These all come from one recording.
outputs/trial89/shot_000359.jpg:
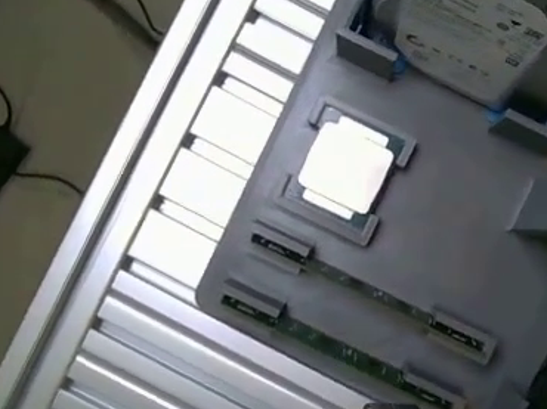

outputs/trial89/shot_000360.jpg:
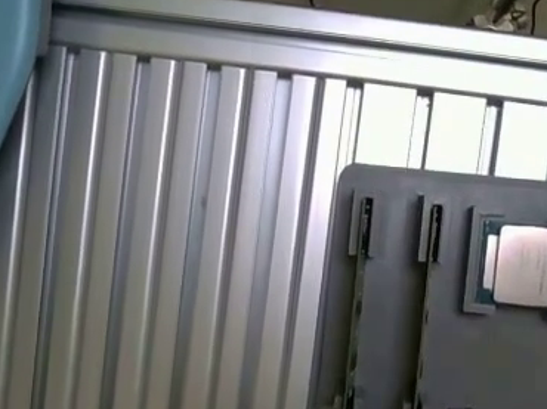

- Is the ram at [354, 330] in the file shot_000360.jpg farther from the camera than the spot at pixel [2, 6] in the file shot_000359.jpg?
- No.
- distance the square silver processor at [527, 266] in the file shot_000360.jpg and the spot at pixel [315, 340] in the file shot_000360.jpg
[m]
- 0.124 metres.
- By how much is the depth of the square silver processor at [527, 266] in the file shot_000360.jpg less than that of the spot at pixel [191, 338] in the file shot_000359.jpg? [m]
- 0.047 metres.
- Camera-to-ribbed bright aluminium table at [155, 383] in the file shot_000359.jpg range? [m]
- 0.342 metres.
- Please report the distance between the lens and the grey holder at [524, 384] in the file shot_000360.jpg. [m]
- 0.303 metres.
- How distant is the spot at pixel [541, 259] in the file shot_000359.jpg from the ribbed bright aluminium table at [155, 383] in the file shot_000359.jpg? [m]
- 0.232 metres.
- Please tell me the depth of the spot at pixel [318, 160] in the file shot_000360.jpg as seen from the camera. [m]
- 0.330 metres.
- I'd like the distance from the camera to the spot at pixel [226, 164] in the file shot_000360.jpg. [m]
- 0.337 metres.
